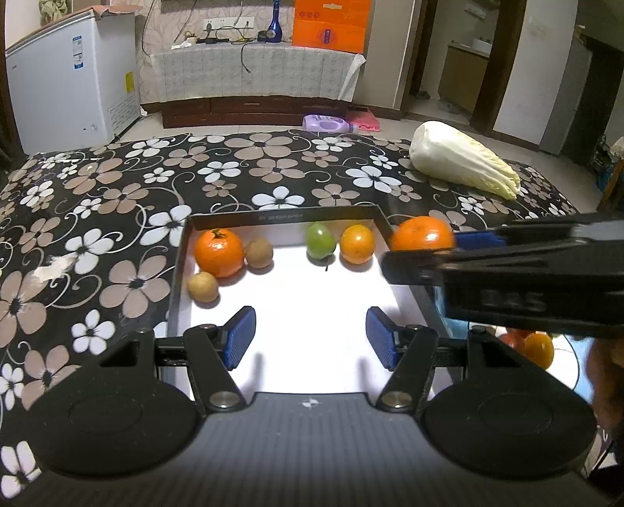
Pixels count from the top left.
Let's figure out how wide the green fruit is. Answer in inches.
1.0 inches
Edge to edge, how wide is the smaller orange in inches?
1.3 inches
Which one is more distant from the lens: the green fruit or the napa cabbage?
The napa cabbage
